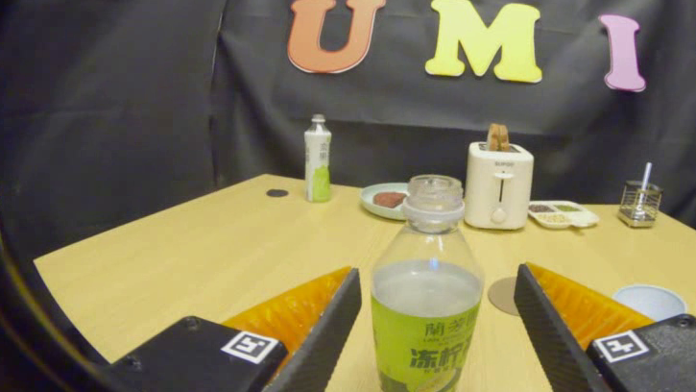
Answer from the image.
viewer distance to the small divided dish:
550 millimeters
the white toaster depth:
512 millimeters
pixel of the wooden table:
203,257
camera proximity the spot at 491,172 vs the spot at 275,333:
the spot at 275,333
